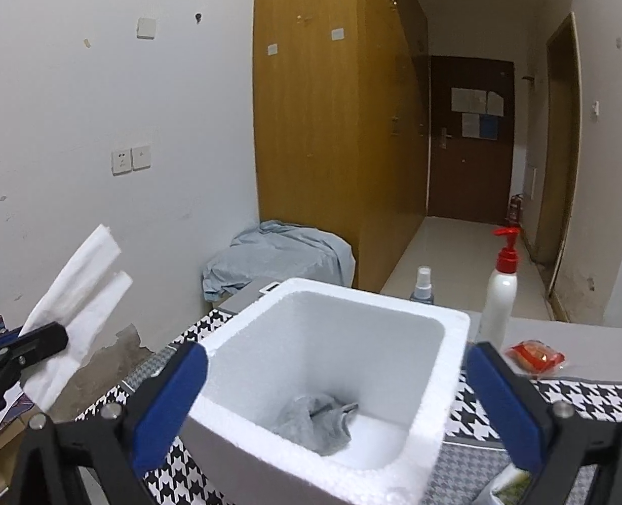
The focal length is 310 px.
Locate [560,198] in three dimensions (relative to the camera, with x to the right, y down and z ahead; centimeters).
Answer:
(210.8, -47.2, 197.8)

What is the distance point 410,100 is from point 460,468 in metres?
2.600

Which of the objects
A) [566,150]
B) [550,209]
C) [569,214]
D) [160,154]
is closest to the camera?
[160,154]

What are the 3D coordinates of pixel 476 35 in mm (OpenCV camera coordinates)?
(1903, -2619, 2631)

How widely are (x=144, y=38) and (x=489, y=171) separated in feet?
11.962

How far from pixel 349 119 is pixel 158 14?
99.1 centimetres

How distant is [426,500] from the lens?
0.207m

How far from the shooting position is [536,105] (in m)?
2.274

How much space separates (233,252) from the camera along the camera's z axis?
1.462 meters

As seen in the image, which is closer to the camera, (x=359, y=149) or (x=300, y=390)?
(x=300, y=390)

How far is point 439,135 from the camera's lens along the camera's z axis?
3.349 m

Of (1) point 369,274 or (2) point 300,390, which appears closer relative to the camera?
(2) point 300,390

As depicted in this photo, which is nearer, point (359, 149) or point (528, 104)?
point (359, 149)

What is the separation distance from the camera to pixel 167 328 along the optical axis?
1.247 meters

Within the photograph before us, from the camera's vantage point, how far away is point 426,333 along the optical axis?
0.233 metres

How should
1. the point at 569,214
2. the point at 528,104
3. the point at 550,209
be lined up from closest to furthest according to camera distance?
1. the point at 569,214
2. the point at 550,209
3. the point at 528,104

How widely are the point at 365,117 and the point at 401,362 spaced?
136.3cm

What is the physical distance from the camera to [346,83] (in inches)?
49.60

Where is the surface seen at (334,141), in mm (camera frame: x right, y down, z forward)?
(105, -523, 1390)

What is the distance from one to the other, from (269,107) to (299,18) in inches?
19.77

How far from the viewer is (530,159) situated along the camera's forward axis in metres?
2.660

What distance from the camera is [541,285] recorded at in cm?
194.7

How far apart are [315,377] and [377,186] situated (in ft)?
4.970
